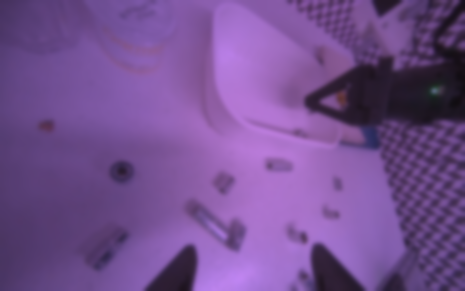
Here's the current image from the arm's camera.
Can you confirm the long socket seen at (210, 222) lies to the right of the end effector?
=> No
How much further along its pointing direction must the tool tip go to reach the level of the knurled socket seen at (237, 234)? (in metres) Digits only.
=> 0.073
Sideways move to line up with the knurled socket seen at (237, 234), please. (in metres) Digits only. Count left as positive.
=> 0.005
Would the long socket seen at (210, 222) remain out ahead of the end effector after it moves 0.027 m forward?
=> Yes
